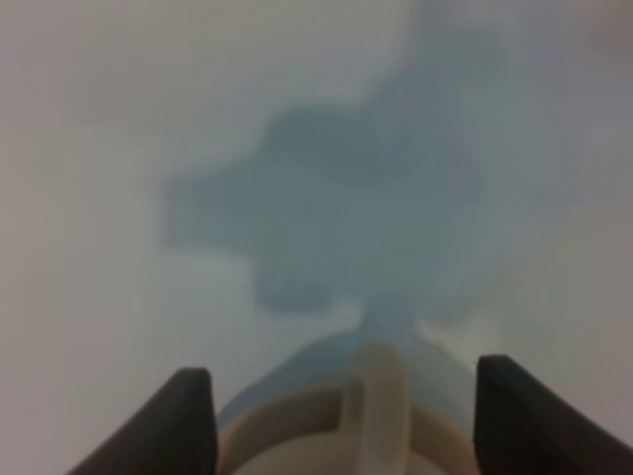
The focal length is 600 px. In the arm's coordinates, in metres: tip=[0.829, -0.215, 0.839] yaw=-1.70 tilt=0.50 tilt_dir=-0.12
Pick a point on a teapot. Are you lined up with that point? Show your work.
Teapot: pixel (287, 435)
Where the gripper would land: (317, 351)
Error right in the picture ~ -0.010 m
Error up in the picture ~ -0.027 m
Picture right, in the arm's axes = (cos(yaw), sin(yaw)) = (cos(-1.70), sin(-1.70)) = (-0.129, -0.992)
Picture up, in the arm's axes = (-sin(yaw), cos(yaw)) = (0.992, -0.129)
Move = error right * picture right + error up * picture up = -0.010 * (-0.129, -0.992) + (-0.027) * (0.992, -0.129) = (-0.025, 0.013) m
Target = tip + move = (0.829, -0.215) + (-0.025, 0.013) = (0.804, -0.202) m
Length of the move = sqrt((-0.025)**2 + 0.013**2) = 0.028 m
Lined up (within 0.02 m)? 0.028 >= 0.02, so no
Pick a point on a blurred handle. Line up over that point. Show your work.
Blurred handle: pixel (381, 391)
Where the gripper would land: (317, 351)
Error right in the picture ~ 0.022 m
Error up in the picture ~ -0.012 m
Picture right, in the arm's axes = (cos(yaw), sin(yaw)) = (cos(-1.70), sin(-1.70)) = (-0.129, -0.992)
Picture up, in the arm's axes = (-sin(yaw), cos(yaw)) = (0.992, -0.129)
Move = error right * picture right + error up * picture up = 0.022 * (-0.129, -0.992) + (-0.012) * (0.992, -0.129) = (-0.015, -0.020) m
Target = tip + move = (0.829, -0.215) + (-0.015, -0.020) = (0.814, -0.235) m
Length of the move = sqrt((-0.015)**2 + (-0.020)**2) = 0.025 m
Already lined up (within 0.02 m)? 0.025 >= 0.02, so no
